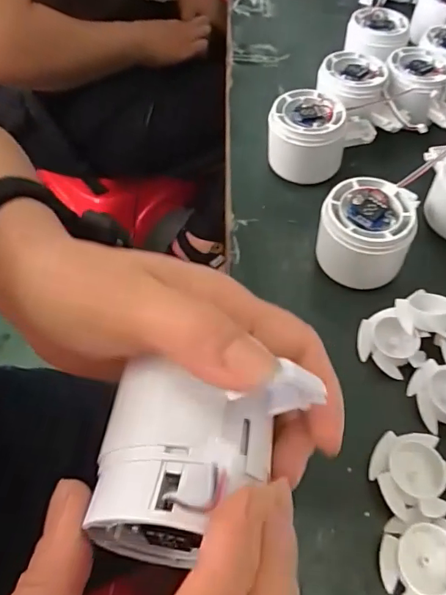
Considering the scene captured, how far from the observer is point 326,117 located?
0.328 meters

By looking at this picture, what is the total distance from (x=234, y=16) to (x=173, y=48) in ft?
0.604

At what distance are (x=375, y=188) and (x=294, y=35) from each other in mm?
322

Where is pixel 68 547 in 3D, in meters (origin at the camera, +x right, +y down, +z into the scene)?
(-0.045, 0.074, 0.165)

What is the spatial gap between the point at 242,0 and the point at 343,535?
1.844 ft

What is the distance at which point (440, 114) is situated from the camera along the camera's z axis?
0.370 meters

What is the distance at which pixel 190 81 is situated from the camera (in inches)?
26.42

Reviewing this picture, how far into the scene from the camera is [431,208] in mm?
318

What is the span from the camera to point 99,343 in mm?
171

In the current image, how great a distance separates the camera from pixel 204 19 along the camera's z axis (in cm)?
65.8

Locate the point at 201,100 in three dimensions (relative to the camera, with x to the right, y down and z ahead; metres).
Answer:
(-0.027, -0.293, 0.679)

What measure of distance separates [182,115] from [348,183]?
462mm

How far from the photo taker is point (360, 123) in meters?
0.361

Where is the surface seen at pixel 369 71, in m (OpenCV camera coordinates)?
(0.122, -0.189, 0.362)

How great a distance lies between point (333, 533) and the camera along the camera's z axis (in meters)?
0.243

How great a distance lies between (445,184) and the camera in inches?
11.76

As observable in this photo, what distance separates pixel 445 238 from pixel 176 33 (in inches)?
20.33
